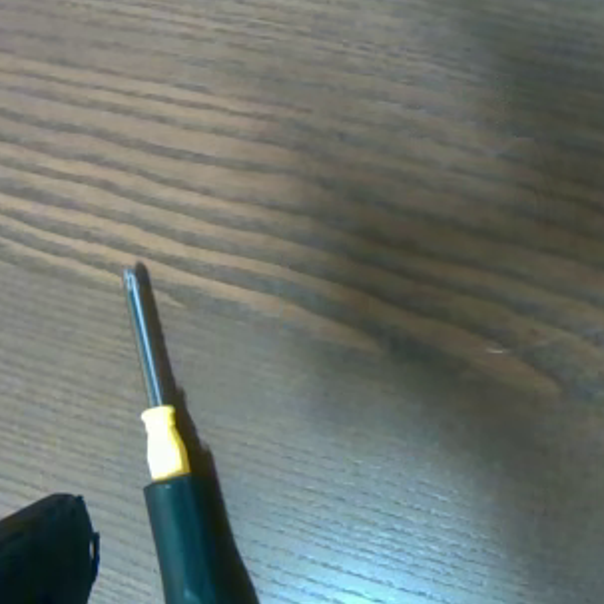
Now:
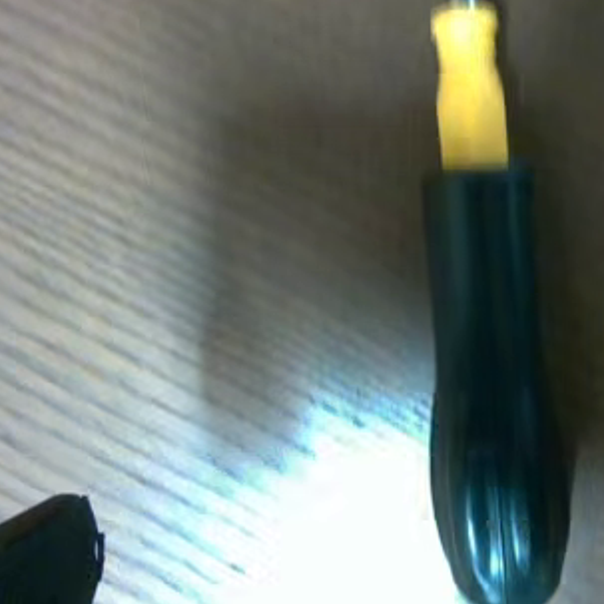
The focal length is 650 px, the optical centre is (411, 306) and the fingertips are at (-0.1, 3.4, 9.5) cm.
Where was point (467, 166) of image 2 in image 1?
[166, 476]
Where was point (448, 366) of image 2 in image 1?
[172, 583]
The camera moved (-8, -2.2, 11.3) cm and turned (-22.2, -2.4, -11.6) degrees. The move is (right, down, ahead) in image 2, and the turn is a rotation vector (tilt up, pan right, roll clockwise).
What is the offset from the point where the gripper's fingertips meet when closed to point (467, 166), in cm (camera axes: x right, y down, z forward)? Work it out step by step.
In image 1: (166, 476)
Lens distortion: small
Corrected for the turn = (166, 476) rotated by (22.2, 2.4, 11.6) degrees = (196, 172)
Parallax in x = 196 − 467 = -271 px
Pixels from centre = 196 − 411 = -215 px
Depth = (focal length × move right − pixels from centre × move ahead) / parallax = (650 × (-8) − (-215) × 11.3) / (-271) = (-5200 − (-2429.5)) / (-271) = -2770.5 / (-271) = 10.2 cm
Right of the camera = (x − centre x) × depth / focal length = (467 − 411) × 10.2 / 650 = 0.9 cm
Down from the camera = (y − centre y) × depth / focal length = (166 − 306) × 10.2 / 650 = -2.2 cm
Offset = (right, down, depth) − fingertips = (0.9, -2.2, 10.2) − (-0.1, 3.4, 9.5) = (1.0, -5.6, 0.7) cm
Is that point where the fingertips would close? no
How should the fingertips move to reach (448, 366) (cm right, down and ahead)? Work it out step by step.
In image 1: (172, 583)
Lens distortion: small
Corrected for the turn = (172, 583) rotated by (22.2, 2.4, 11.6) degrees = (195, 270)
Parallax in x = 195 − 448 = -253 px
Pixels from centre = 195 − 411 = -216 px
Depth = (focal length × move right − pixels from centre × move ahead) / parallax = (650 × (-8) − (-216) × 11.3) / (-253) = (-5200 − (-2440.8)) / (-253) = -2759.2 / (-253) = 10.9 cm
Right of the camera = (x − centre x) × depth / focal length = (448 − 411) × 10.9 / 650 = 0.6 cm
Down from the camera = (y − centre y) × depth / focal length = (366 − 306) × 10.9 / 650 = 1.0 cm
Offset = (right, down, depth) − fingertips = (0.6, 1.0, 10.9) − (-0.1, 3.4, 9.5) = (0.7, -2.4, 1.4) cm
Is that point where the fingertips would close? no
